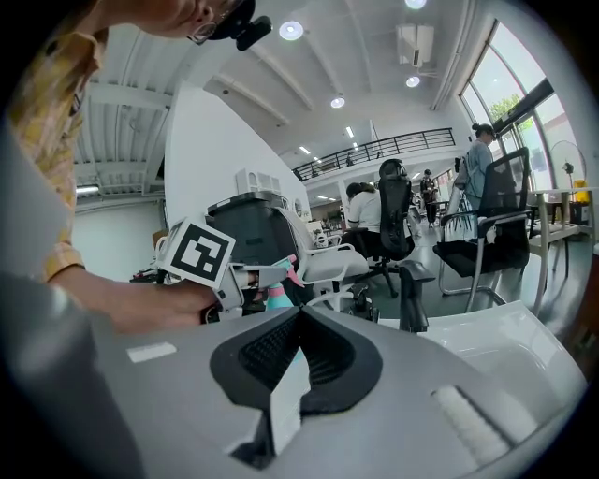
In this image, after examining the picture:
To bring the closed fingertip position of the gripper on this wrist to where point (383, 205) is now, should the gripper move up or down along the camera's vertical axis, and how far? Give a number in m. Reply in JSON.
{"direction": "up", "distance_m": 0.303}

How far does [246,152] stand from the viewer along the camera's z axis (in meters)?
2.405

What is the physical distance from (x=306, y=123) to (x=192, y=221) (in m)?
6.743

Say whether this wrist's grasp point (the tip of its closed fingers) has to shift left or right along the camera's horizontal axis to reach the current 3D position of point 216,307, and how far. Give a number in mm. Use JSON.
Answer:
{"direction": "left", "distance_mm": 103}

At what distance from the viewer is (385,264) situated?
1.262m

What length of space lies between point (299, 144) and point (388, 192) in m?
6.385

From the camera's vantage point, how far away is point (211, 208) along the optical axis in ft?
2.900

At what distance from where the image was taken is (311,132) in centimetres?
522.1

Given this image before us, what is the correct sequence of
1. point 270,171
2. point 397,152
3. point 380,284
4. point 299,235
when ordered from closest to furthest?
point 299,235 < point 380,284 < point 270,171 < point 397,152

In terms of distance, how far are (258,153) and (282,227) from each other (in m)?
2.574

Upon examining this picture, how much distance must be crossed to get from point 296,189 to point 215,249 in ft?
13.182

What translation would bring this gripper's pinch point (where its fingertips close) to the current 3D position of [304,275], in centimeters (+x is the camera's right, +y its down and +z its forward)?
(2.9, 18.5, 78.7)

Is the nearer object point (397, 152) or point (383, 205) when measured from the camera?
point (383, 205)

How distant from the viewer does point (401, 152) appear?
3821mm

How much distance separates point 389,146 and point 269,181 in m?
4.352

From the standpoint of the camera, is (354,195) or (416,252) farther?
(416,252)

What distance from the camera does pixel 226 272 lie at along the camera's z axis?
0.154 m

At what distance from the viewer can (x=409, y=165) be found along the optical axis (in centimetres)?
359.8

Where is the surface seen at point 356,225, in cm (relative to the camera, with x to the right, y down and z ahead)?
(50.3, -11.6, 124.4)

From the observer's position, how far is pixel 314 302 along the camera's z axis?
3.741 feet

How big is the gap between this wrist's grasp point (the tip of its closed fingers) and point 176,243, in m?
0.130

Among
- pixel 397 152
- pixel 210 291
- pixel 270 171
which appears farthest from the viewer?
pixel 397 152

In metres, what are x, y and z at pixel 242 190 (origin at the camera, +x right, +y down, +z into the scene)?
(-0.980, -0.811, 2.210)

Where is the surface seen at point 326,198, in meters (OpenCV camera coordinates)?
(1.151, -1.839, 6.335)

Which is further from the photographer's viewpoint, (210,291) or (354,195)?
(354,195)

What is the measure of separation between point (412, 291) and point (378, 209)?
39.41 inches

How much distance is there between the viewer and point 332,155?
16.648 feet
